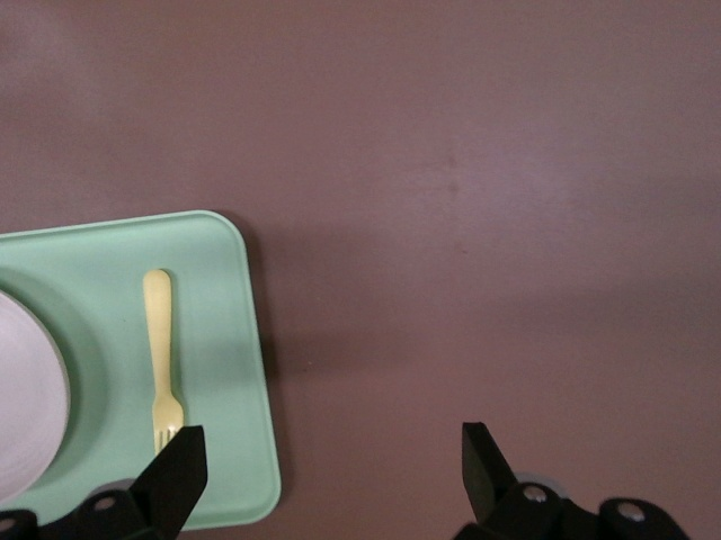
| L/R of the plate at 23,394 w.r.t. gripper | left |
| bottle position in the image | no bottle visible |
